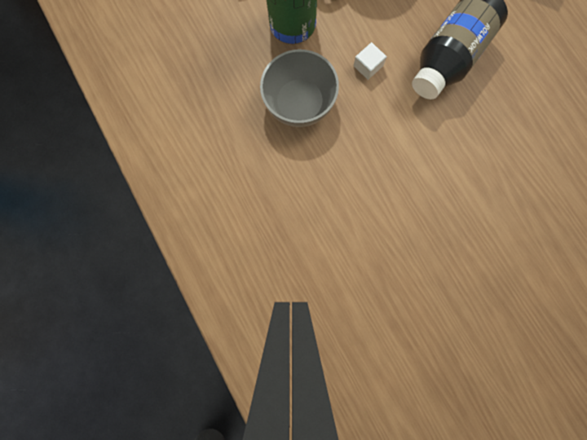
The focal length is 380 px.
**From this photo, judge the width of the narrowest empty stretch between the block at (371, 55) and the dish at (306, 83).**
About 0.03 m.

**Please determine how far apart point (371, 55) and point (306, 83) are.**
About 0.07 m.

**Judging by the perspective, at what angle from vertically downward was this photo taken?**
About 9 degrees.

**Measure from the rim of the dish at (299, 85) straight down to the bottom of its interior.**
About 0.03 m.

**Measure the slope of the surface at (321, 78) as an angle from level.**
About 58 degrees.

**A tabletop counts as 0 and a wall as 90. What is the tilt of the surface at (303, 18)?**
About 90 degrees.

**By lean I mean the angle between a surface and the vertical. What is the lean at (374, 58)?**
About 90 degrees.

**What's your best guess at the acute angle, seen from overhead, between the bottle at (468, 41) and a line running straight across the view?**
About 53 degrees.

